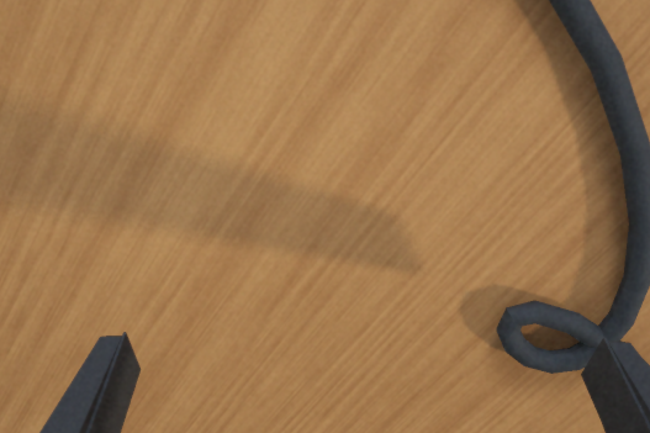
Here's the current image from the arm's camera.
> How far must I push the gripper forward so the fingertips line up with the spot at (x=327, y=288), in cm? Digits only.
2.8
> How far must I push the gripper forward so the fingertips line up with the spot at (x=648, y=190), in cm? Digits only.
2.6
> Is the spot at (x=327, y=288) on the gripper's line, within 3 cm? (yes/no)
yes
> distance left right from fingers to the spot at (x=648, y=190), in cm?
6.7 right
